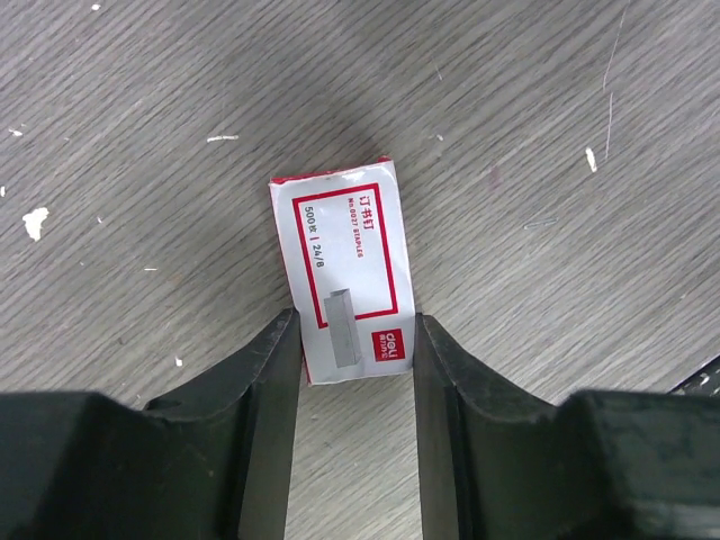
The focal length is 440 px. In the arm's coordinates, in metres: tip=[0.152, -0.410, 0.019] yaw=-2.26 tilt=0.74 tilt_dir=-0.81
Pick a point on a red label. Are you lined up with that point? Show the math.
Red label: pixel (388, 345)
Spot straight below the gripper: (353, 321)
Gap right in the picture ≈ 0.011 m
Gap up in the picture ≈ -0.005 m
Picture right, in the arm's axes = (cos(yaw), sin(yaw)) = (cos(-2.26), sin(-2.26)) = (-0.636, -0.772)
Picture up, in the arm's axes = (-sin(yaw), cos(yaw)) = (0.772, -0.636)
Move = gap right × picture right + gap up × picture up = 0.011 × (-0.636, -0.772) + (-0.005) × (0.772, -0.636) = (-0.011, -0.005) m
New position = tip + move = (0.152, -0.410) + (-0.011, -0.005) = (0.141, -0.415) m
Distance to move = √((-0.011)² + (-0.005)²) = 0.012 m
Lined up (within 0.02 m)? 0.012 < 0.02, so yes
